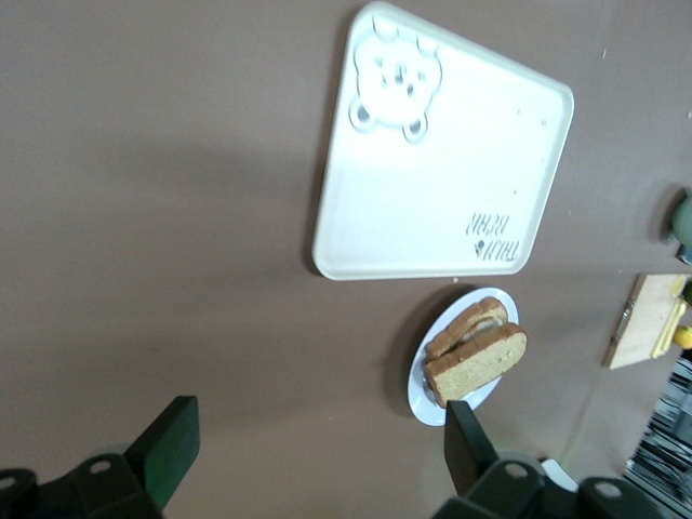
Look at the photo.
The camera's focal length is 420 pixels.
pixel x=301, y=138 distance to camera (cm) ... 38.9
depth at the plate at x=429, y=403 (cm) ... 59.5
camera-nearest of pixel x=675, y=356 and pixel x=391, y=229 ... pixel x=391, y=229
